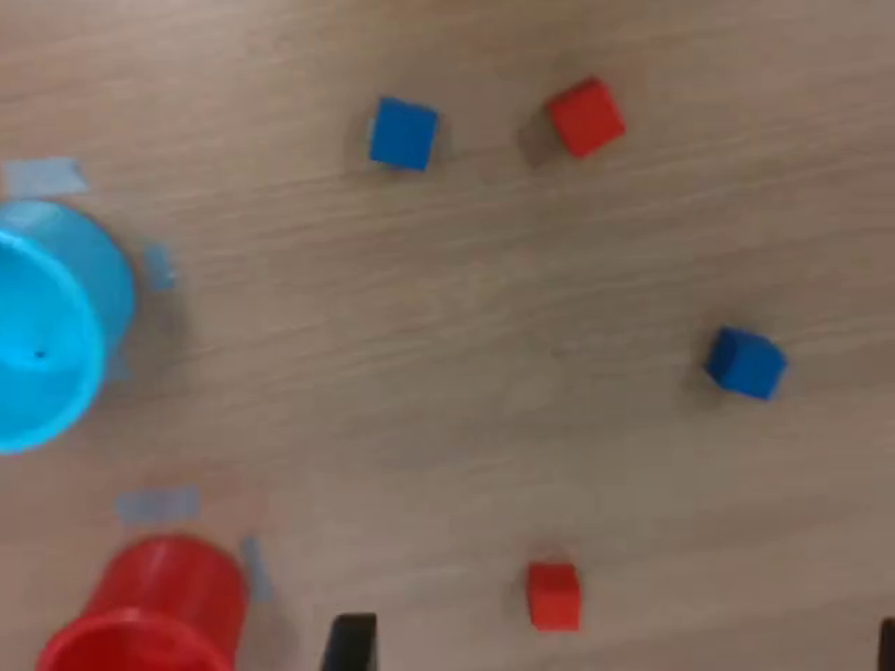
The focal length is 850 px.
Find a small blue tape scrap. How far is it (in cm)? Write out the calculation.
Position in the image: (150, 506)
Edges: (116, 509), (198, 503)
Span in pixels = √((198 − 116)² + (509 − 503)²) = 82 px
Physical span ≈ 4.3 cm
Depth = focal length × physical span ÷ span in pixels = 850 × 4.3 ÷ 82 = 44.6 cm
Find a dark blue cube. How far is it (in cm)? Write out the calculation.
Position in the image: (747, 364)
Edges: (713, 350), (779, 376)
Span in pixels = √((779 − 713)² + (376 − 350)²) = 71 px
Physical span ≈ 3.3 cm
Depth = focal length × physical span ÷ span in pixels = 850 × 3.3 ÷ 71 = 39.5 cm
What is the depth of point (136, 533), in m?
0.458
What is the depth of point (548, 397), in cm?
44.2
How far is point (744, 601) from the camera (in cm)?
49.3
